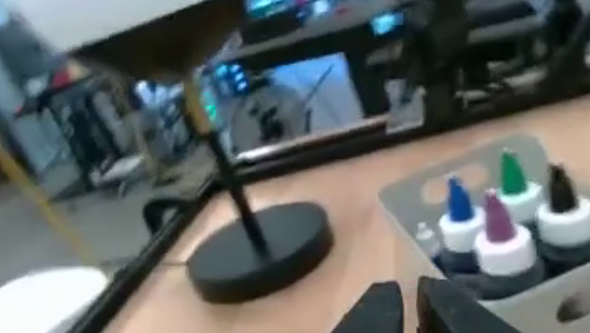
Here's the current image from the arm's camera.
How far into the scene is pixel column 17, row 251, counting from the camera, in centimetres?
387.3 centimetres or so.
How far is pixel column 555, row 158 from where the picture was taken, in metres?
It's roughly 0.548 metres from the lens.
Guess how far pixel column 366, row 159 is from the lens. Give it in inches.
Estimated at 29.6 inches.
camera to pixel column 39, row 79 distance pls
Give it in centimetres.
Somewhere near 467.0 centimetres.
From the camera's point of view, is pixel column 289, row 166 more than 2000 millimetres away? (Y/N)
N.
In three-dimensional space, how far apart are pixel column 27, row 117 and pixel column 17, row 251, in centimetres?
They're about 135.7 centimetres apart.
